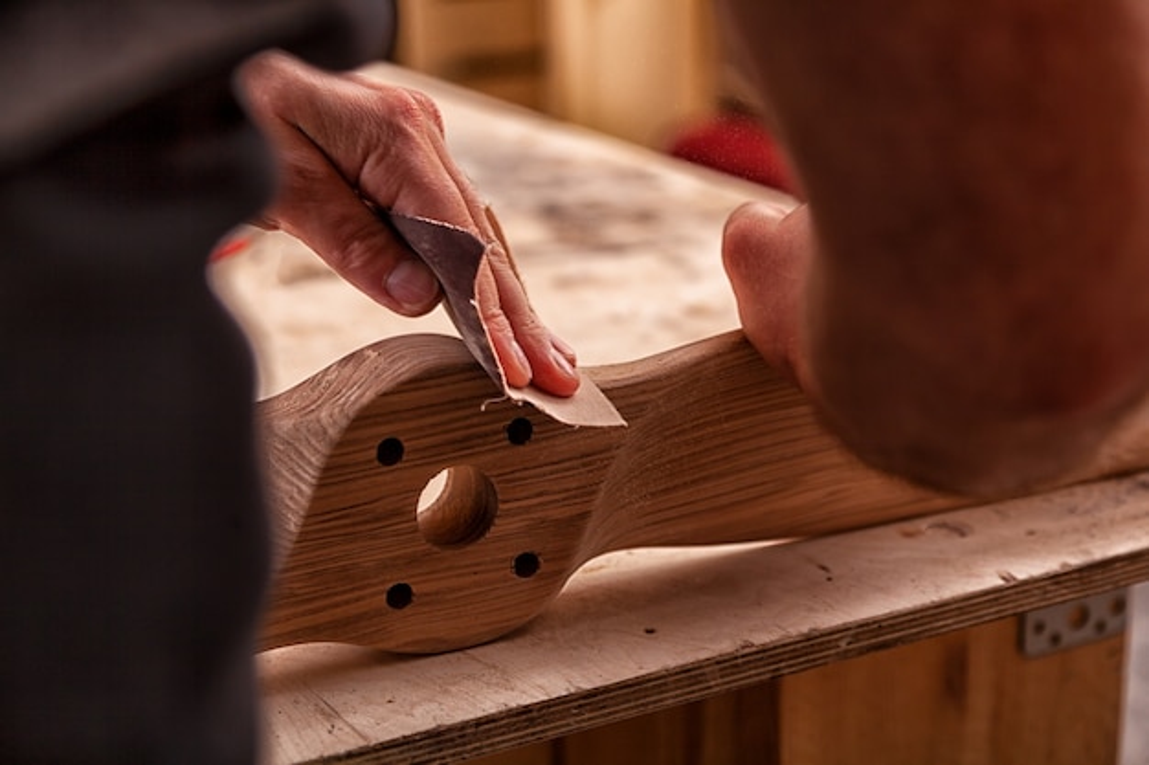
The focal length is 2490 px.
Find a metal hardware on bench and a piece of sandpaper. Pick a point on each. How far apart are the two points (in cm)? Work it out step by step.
Metal hardware on bench: pixel (1074, 622), depth: about 115.1 cm
Piece of sandpaper: pixel (468, 320), depth: about 95.7 cm
Gap across the image: about 30.3 cm
Depth gap = 115.1 - 95.7 = 19.4 cm
Total distance = sqrt(gap across the image^2 + depth gap^2) = sqrt(30.3^2 + 19.4^2) = 36.0 cm
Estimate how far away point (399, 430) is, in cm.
94.4
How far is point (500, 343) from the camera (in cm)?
95.2
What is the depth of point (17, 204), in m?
0.663
